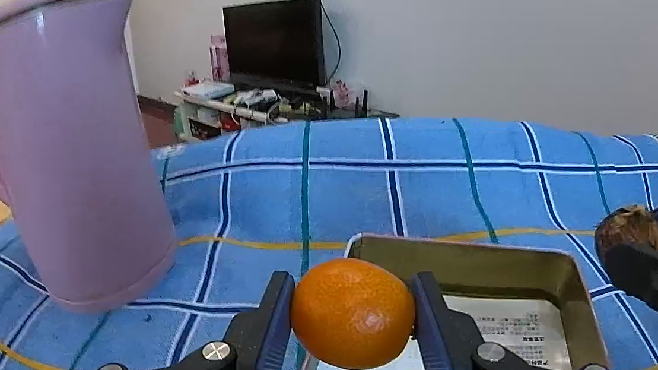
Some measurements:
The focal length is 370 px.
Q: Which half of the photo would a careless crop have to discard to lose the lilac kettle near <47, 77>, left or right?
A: Left
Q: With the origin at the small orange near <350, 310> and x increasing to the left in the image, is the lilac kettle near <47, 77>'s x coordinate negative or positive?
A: Positive
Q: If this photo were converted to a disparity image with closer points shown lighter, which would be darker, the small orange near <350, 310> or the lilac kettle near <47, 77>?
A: The lilac kettle
